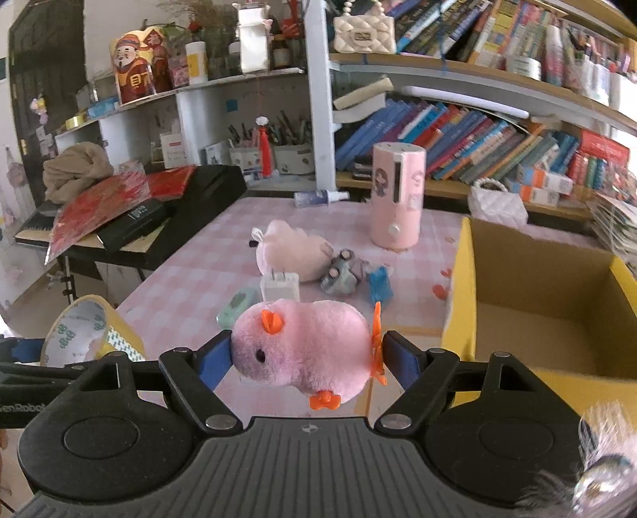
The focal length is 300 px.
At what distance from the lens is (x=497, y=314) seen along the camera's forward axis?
1.095 ft

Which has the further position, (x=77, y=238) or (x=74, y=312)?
(x=77, y=238)

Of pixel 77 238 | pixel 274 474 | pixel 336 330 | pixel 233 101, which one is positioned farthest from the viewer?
pixel 233 101

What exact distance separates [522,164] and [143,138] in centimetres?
130.8

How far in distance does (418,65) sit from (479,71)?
13.2 cm

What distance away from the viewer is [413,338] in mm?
319

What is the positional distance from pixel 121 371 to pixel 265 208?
605 millimetres

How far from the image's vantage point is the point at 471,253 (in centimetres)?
24.7

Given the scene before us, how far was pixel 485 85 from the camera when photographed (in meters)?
0.544

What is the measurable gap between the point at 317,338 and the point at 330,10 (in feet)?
2.225

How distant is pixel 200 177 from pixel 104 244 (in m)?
0.302

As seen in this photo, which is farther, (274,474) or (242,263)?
(242,263)

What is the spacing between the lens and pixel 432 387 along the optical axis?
0.069m

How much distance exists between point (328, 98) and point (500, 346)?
54.3 cm

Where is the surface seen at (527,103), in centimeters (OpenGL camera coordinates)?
(58.3, 42.9, -53.9)

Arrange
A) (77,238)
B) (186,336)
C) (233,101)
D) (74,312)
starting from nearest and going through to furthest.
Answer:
(74,312), (186,336), (77,238), (233,101)

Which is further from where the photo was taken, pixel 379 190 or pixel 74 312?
pixel 379 190

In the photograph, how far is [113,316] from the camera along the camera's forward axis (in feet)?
0.559

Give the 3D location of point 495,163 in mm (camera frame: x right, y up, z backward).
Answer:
(448, 243, -581)

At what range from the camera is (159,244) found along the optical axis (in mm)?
521

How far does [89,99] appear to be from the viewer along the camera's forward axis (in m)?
0.732

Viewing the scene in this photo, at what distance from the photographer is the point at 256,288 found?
414 mm

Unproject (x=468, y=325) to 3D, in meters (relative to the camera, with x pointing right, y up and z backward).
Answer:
(0.112, -0.042, -0.183)
